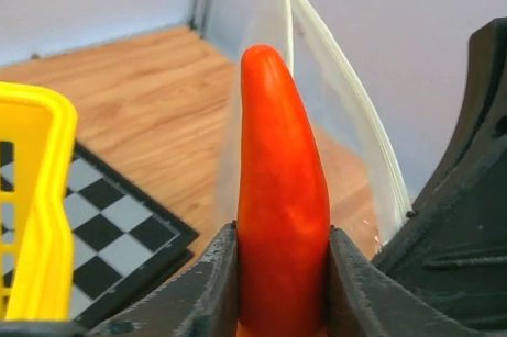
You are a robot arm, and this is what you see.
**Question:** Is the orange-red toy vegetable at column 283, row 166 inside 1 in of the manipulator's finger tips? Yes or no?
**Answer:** No.

